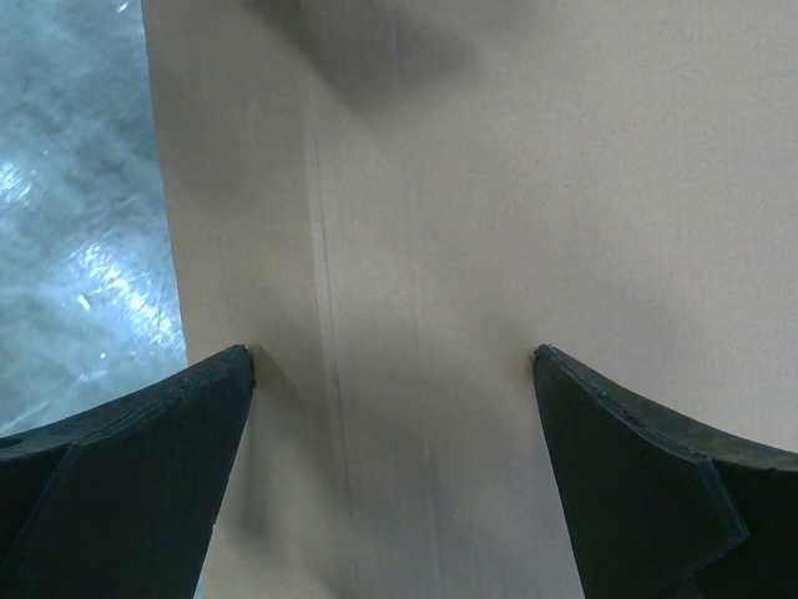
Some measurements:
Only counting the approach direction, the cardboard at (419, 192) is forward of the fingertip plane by four centimetres.
